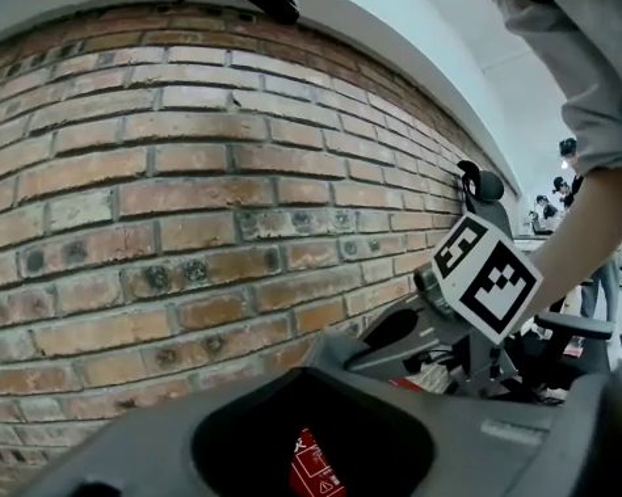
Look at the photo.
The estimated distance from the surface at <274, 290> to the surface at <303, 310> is 6.9 cm.
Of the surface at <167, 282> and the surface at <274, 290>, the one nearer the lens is the surface at <167, 282>.
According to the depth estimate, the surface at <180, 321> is 24.3 cm from the camera.
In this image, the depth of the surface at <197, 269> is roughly 26.3 cm.
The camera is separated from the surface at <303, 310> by 35.0 cm.
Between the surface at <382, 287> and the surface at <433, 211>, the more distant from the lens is the surface at <433, 211>.
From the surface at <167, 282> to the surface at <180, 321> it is 6.2 cm.
